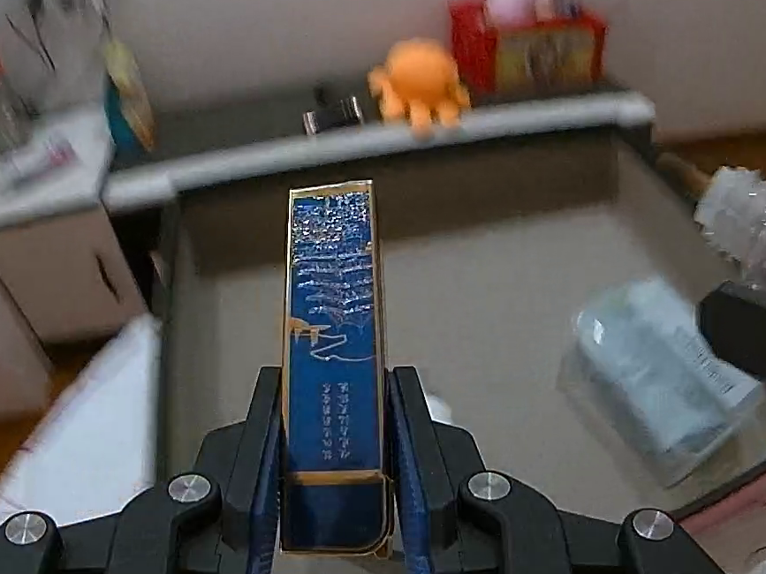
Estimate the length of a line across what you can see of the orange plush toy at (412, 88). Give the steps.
Actual span ~ 16.6 cm
Edge pixels: (380, 102), (458, 70)
Apparent span = sqrt((458 - 380)**2 + (102 - 70)**2) = 84 px
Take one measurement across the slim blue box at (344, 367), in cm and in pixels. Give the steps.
Actual span ~ 1.9 cm
Edge pixels: (283, 367), (382, 367)
Apparent span = 382 - 283 = 99 px
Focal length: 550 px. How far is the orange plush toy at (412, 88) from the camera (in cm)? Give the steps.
Depth = focal length * actual span / apparent span = 550 * 16.6 / 84 = 108.7 cm
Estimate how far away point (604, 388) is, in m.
0.212
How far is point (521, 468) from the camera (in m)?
0.198
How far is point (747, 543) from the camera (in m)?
0.149
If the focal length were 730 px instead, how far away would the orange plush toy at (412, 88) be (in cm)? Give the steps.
Depth = focal length * actual span / apparent span = 730 * 16.6 / 84 = 144.3 cm
